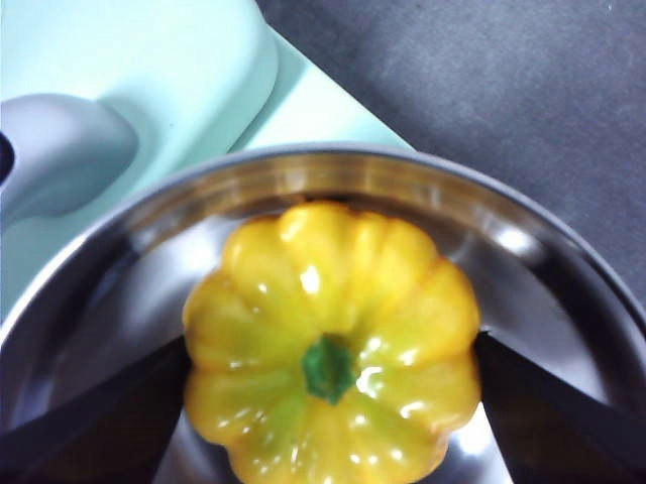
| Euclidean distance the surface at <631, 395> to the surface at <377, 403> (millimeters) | 51 |
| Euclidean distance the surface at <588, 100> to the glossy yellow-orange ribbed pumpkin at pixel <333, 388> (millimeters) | 218 |
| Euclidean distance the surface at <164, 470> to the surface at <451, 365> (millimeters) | 100 |
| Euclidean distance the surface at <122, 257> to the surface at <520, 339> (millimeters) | 93 |
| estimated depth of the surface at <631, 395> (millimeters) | 92 |
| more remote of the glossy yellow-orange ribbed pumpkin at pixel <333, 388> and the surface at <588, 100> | surface at <588, 100> |
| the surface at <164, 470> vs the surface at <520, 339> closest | surface at <520, 339> |
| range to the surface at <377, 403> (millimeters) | 95 |
